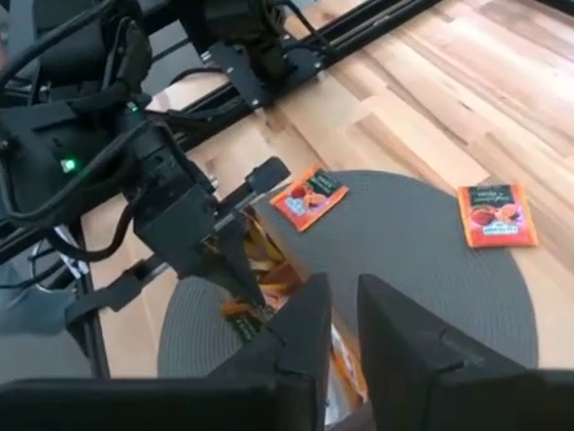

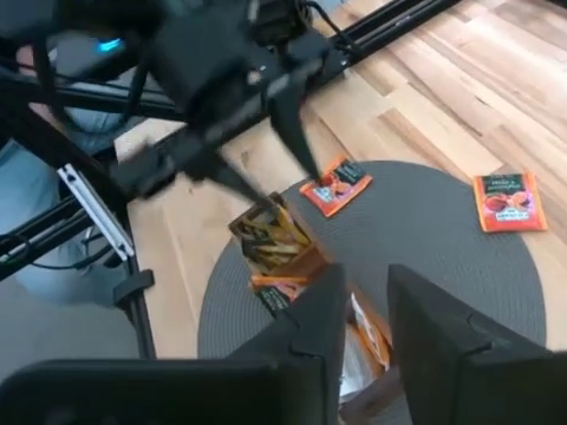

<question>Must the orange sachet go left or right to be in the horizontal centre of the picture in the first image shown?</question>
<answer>Left.</answer>
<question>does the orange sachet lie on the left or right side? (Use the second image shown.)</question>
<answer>Right.</answer>
